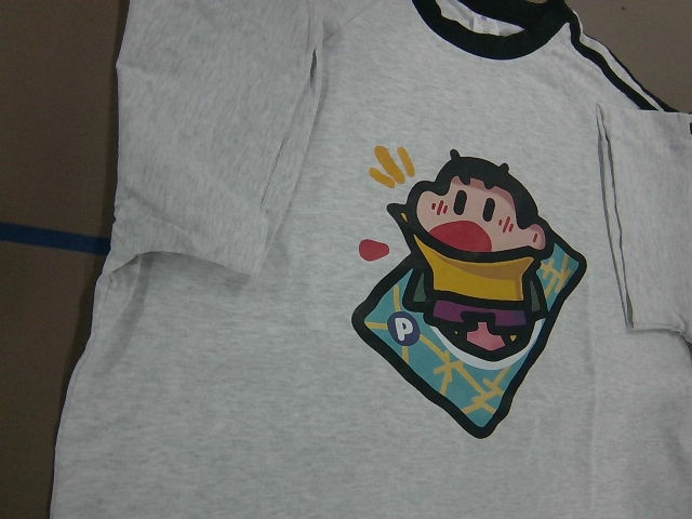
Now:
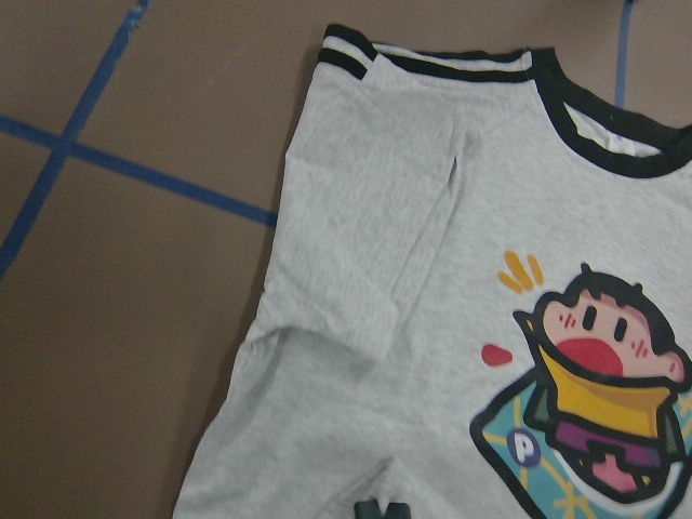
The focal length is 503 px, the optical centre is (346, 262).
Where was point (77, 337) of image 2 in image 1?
out of view
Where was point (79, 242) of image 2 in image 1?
out of view
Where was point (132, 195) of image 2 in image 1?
out of view
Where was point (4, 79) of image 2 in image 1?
out of view
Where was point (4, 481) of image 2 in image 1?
out of view
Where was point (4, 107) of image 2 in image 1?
out of view
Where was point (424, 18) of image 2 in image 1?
out of view
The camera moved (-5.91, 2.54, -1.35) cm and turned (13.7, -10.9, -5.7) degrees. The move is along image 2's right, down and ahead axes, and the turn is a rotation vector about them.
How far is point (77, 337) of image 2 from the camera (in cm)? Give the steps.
In image 1: out of view, so can't triangulate
Depth by eye ≈ 27.7 cm
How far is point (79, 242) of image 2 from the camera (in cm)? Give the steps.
In image 1: out of view, so can't triangulate
Depth by eye ≈ 29.3 cm
